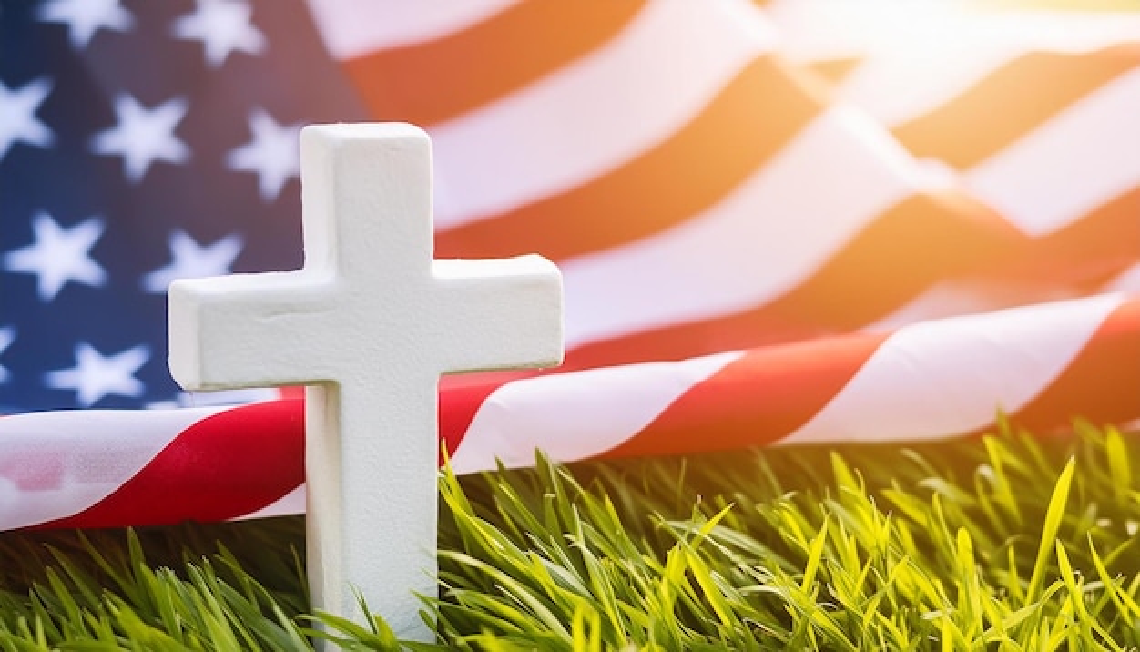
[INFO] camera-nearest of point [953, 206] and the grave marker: grave marker
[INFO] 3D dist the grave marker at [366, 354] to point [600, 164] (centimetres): 29.6
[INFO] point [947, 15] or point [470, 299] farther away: point [947, 15]
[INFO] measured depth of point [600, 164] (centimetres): 115.8
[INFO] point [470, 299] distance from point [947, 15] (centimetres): 39.8
